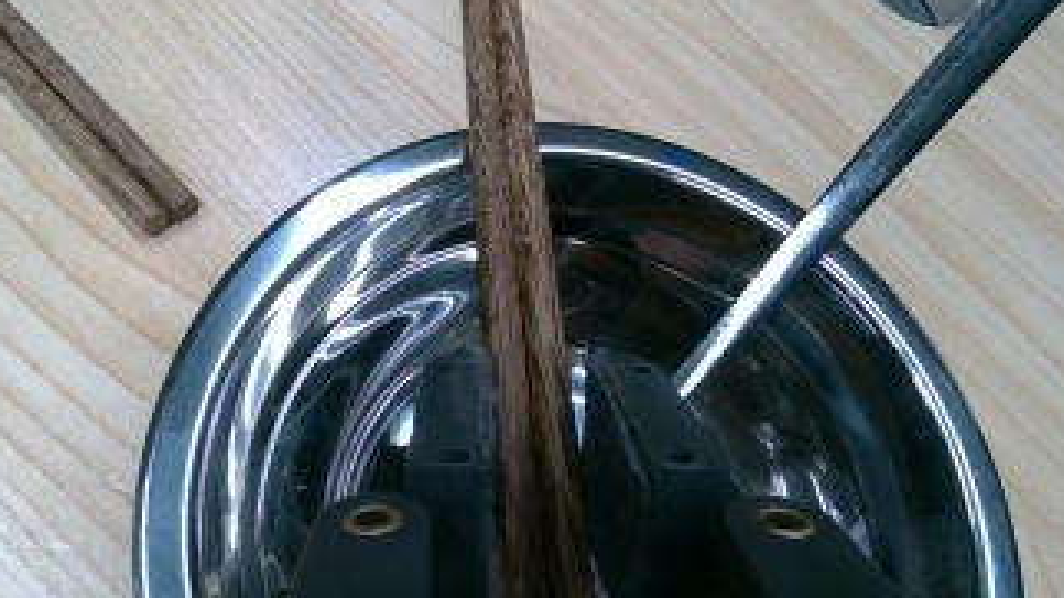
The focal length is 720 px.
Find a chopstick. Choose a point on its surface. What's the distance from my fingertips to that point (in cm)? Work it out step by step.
Where the fingertips would meet: pixel (534, 428), depth ≈ 11.2 cm
Chopstick: pixel (156, 199), depth ≈ 16.3 cm
Ahead = object depth - fingertip depth = 16.3 - 11.2 = 5.1 cm
Right of the fingertips ≈ -8.2 cm
Down from the fingertips ≈ -4.9 cm
Straight-line distance = √(ahead² + right² + down²) = √(5.1² + (-8.2)² + (-4.9)²) = 10.8 cm
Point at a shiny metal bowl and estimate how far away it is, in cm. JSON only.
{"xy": [345, 299], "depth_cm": 12.0}
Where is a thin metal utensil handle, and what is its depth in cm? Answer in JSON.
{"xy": [1012, 28], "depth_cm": 12.1}
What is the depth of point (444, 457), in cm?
7.7
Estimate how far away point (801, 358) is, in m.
0.140
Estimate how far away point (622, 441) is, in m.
0.081
